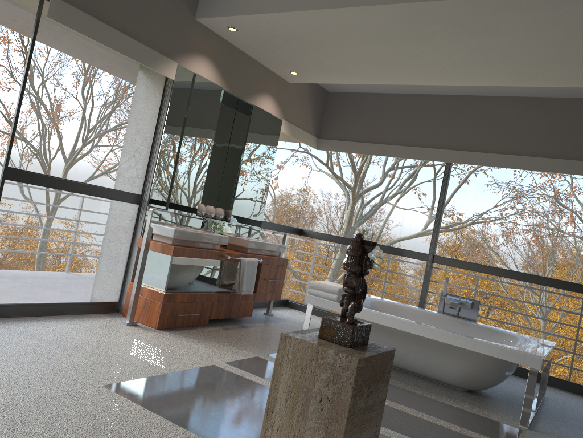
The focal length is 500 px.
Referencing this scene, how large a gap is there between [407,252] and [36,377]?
14.4 ft

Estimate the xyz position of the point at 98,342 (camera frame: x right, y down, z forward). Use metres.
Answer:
(-1.35, 0.90, 3.54)

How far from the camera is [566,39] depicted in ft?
12.0

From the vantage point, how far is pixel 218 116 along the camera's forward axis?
5469 mm

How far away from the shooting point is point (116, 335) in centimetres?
381

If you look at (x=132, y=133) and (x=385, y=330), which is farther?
(x=132, y=133)

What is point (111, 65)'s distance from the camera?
865cm

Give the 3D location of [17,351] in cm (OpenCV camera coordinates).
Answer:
(-165, 83, 304)

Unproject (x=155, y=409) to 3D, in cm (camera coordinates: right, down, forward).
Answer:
(-70, 100, 259)

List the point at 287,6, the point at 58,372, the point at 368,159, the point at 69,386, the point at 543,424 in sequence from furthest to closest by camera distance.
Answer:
the point at 368,159
the point at 287,6
the point at 543,424
the point at 58,372
the point at 69,386

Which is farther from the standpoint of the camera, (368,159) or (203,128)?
(368,159)

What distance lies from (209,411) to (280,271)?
9.97ft

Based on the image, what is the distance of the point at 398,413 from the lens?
10.9 feet

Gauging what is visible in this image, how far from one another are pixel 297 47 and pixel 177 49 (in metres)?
1.14

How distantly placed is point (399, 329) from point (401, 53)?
241 cm

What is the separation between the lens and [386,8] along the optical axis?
3748 millimetres

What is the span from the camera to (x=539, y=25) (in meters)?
3.54

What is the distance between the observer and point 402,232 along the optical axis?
26.4 feet

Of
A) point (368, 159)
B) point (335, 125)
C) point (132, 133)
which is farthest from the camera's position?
point (368, 159)

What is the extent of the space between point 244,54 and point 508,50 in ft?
8.61

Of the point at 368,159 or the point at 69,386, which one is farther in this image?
the point at 368,159

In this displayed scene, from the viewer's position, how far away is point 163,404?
267 centimetres

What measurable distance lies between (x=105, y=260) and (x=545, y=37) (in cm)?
651
